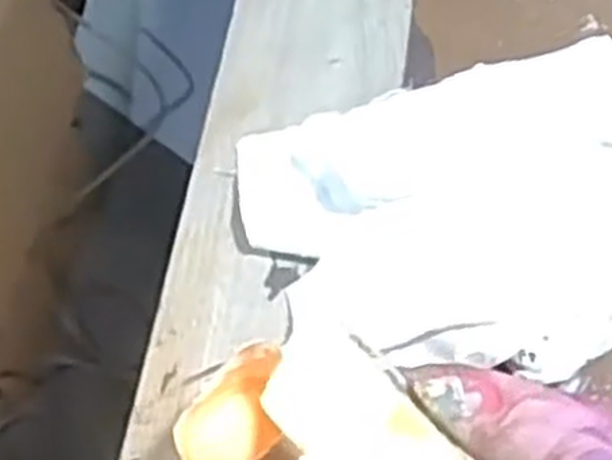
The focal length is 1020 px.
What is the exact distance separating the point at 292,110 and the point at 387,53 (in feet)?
0.22

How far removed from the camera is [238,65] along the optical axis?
626mm

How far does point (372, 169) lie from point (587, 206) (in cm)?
11.3

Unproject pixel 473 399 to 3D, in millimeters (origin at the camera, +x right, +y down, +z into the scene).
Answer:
(51, 51, 303)

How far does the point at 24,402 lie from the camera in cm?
153.9

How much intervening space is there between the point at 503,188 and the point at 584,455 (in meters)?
0.24

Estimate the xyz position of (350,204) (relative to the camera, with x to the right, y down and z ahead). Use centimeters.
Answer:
(2.4, -1.3, 53.0)

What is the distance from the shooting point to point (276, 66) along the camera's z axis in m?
0.62

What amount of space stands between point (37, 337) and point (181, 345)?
100.6 centimetres

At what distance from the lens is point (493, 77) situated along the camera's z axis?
55.8 centimetres

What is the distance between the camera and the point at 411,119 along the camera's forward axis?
1.821 ft

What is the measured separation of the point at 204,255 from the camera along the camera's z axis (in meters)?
0.56

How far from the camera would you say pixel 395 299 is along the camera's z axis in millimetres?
497

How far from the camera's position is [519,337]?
458 mm

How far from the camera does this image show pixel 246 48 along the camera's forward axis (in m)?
0.63

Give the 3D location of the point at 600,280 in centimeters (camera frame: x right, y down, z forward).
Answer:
(14.2, 2.4, 48.0)
